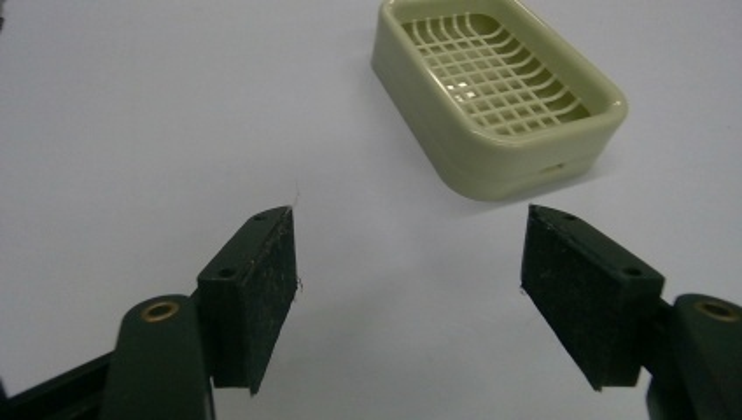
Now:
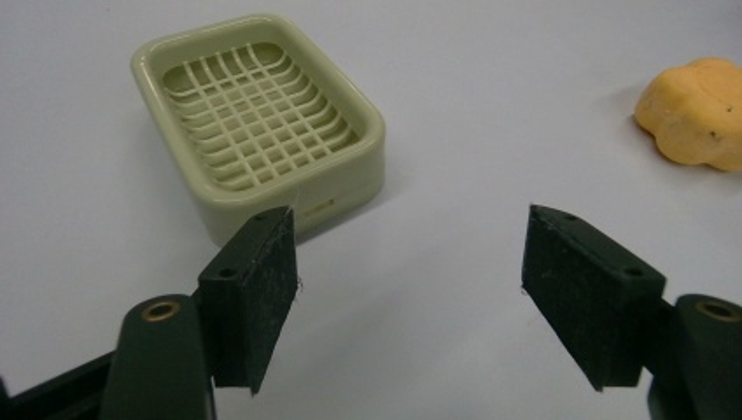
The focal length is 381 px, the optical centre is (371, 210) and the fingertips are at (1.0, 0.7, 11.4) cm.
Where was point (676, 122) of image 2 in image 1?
out of view
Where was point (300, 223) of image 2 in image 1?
[530, 180]
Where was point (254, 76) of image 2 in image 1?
[473, 42]
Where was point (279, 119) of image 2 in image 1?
[504, 84]
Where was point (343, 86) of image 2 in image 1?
[578, 62]
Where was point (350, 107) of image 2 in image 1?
[585, 83]
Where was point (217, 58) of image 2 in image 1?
[439, 22]
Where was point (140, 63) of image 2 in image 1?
[387, 13]
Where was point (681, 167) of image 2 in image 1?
out of view
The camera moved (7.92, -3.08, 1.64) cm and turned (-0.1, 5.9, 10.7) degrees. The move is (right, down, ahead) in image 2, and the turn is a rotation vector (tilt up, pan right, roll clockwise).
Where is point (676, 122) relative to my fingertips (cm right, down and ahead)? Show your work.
Match in image 1: out of view, so can't triangulate
Depth by eye ≈ 19.2 cm
Right of the camera = (x - centre x) × depth / focal length = (676 - 371) × 19.2 / 381 = 15.4 cm
Down from the camera = (y - centre y) × depth / focal length = (122 - 210) × 19.2 / 381 = -4.4 cm
From the fingertips = (right, down, depth) - fingertips = (15.4, -4.4, 19.2) - (1.0, 0.7, 11.4) = (14.4, -5.1, 7.8) cm
If I closed now, would that point be between the fingertips? no
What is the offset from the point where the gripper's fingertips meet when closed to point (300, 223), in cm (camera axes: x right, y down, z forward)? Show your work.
Match in image 1: (530, 180)
Lens distortion: small
Without the rotation = (530, 180) rotated by (0.1, -5.9, -10.7) degrees = (478, 156)
Disparity in x = 478 - 300 = 178 px
Pixels from centre = 478 - 371 = 107 px
Depth = (focal length × move right - pixels from centre × move ahead) / disparity = (381 × 7.92 - 107 × 1.64) / 178 = (3017.52 - 175.48) / 178 = 2842.04 / 178 = 16.0 cm
Right of the camera = (x - centre x) × depth / focal length = (300 - 371) × 16.0 / 381 = -3.0 cm
Down from the camera = (y - centre y) × depth / focal length = (223 - 210) × 16.0 / 381 = 0.5 cm
From the fingertips = (right, down, depth) - fingertips = (-3.0, 0.5, 16.0) - (1.0, 0.7, 11.4) = (-4.0, -0.2, 4.6) cm
If I closed now, would that point be between the fingertips? no
